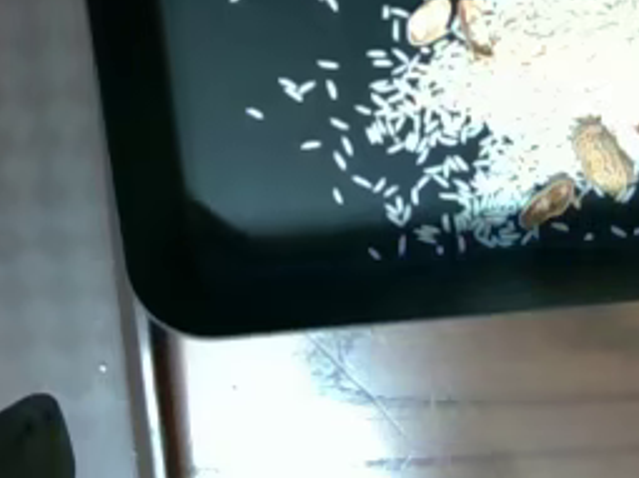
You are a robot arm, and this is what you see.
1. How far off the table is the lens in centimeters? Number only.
28
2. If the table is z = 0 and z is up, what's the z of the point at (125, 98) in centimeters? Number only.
2
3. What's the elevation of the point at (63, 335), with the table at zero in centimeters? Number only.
0
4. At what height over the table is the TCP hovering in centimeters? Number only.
19
